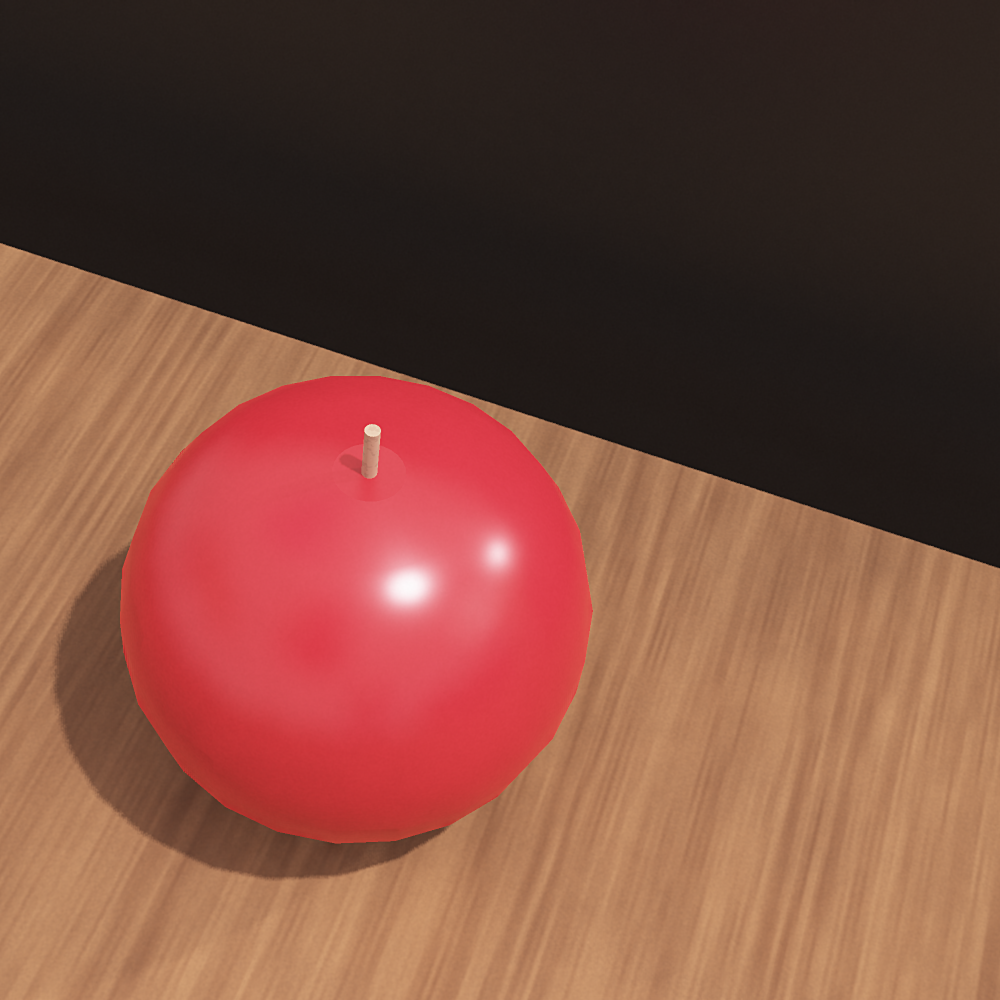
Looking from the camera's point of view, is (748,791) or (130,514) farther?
(130,514)

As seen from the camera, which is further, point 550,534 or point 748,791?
point 748,791

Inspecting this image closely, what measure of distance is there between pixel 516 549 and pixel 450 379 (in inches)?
6.77

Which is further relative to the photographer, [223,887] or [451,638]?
[223,887]

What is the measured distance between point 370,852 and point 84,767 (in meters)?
0.06

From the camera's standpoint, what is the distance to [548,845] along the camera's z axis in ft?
1.02

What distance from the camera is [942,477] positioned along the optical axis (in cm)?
40.2

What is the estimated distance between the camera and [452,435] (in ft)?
0.90

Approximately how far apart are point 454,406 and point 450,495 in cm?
2.3

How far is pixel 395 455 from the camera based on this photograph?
266mm

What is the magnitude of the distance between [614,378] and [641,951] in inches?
6.25

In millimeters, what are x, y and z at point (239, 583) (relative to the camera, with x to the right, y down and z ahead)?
(-40, 13, 256)

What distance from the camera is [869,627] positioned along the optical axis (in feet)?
1.14

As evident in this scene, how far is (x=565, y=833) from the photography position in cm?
31.2

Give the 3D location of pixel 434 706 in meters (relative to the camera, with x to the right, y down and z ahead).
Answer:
(-0.010, 0.032, 0.258)

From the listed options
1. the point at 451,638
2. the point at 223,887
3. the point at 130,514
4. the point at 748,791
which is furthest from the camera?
the point at 130,514

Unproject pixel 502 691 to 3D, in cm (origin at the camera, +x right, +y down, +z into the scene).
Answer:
(0.0, 3.0, 26.3)

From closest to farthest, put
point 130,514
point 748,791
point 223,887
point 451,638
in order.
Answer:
1. point 451,638
2. point 223,887
3. point 748,791
4. point 130,514

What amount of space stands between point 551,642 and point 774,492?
0.17 meters

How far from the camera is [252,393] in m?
0.37

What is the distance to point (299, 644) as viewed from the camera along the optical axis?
0.831 ft

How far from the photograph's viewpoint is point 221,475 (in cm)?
26.7

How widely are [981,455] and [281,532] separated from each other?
0.20m
